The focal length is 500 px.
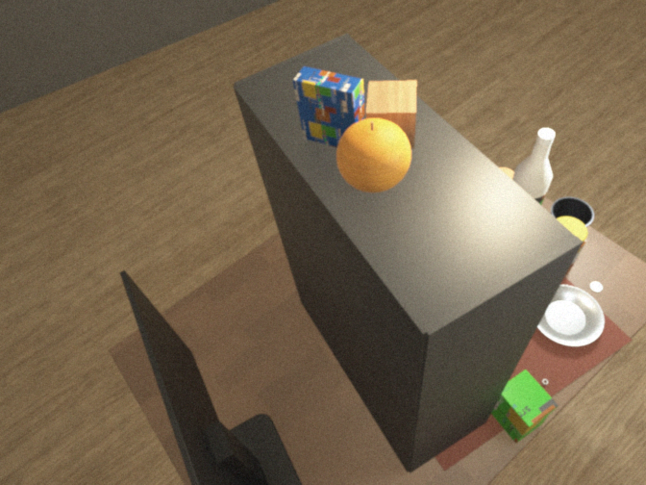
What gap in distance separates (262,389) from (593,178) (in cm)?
173.3

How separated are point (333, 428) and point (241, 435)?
0.182m

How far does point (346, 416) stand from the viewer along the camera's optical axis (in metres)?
1.012

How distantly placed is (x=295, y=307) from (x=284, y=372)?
0.157 meters

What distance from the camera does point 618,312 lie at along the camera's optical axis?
1.071 meters

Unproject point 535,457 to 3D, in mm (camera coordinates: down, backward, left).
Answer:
(652, -1527, -646)

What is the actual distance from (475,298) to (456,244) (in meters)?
0.061

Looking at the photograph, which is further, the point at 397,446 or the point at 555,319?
the point at 555,319

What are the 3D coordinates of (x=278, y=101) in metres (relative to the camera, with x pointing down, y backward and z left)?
(-0.180, -0.644, 0.057)

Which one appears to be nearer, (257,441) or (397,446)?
(397,446)

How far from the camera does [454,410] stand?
729 mm

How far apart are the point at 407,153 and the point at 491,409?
1.943ft

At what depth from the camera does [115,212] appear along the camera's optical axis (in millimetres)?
2303

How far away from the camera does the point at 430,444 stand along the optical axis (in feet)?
2.705

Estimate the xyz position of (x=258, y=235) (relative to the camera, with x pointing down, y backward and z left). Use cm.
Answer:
(-3.1, -213.4, 27.5)

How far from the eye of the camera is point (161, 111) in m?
2.685

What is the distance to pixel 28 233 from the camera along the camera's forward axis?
2.290 metres

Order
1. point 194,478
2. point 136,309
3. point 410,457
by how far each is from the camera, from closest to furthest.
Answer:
1. point 194,478
2. point 136,309
3. point 410,457

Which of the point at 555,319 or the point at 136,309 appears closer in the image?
the point at 136,309

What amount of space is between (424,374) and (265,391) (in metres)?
0.612

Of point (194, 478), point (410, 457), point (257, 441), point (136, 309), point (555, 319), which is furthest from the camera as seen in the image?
point (555, 319)

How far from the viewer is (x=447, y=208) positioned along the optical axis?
517 mm

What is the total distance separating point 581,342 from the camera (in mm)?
1025
